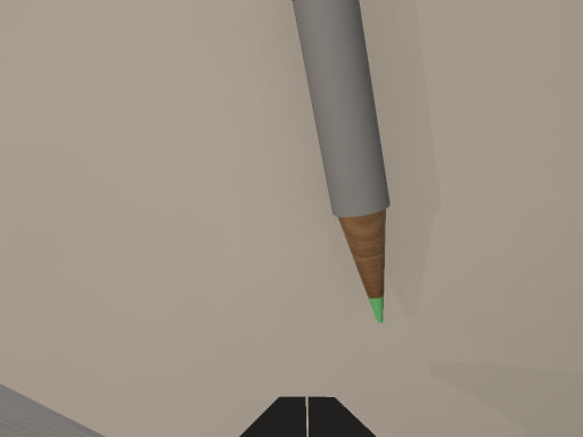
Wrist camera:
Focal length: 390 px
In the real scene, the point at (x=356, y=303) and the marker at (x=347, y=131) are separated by 0.06 m, point to point.
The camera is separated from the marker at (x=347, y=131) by 0.11 m.
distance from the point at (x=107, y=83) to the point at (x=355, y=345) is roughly 0.12 m
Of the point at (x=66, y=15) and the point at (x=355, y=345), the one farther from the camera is the point at (x=355, y=345).
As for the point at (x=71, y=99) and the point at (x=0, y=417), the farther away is the point at (x=0, y=417).
